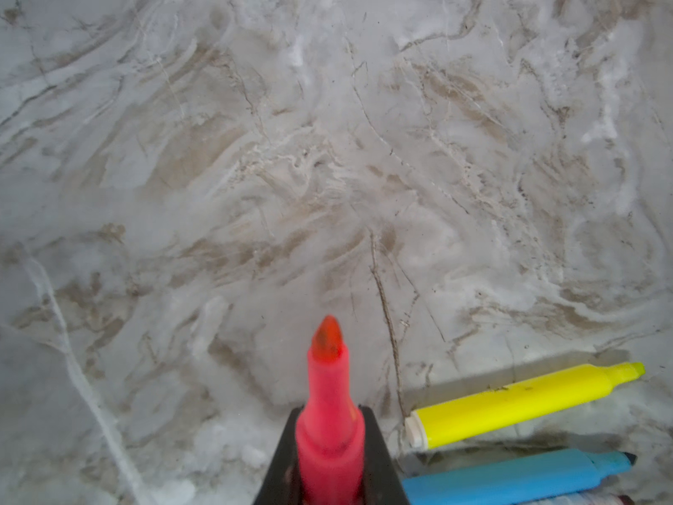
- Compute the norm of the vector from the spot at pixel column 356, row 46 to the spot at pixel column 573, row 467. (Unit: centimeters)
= 24.3
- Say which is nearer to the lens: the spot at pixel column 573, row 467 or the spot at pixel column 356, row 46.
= spot at pixel column 573, row 467
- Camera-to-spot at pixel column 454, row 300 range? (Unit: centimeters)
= 15.1
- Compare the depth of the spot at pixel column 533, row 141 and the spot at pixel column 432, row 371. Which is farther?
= spot at pixel column 533, row 141
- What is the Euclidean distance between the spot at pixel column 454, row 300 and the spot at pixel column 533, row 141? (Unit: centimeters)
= 10.9
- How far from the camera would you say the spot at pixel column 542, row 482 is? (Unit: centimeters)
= 12.0
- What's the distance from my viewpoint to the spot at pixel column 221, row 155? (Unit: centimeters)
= 16.5
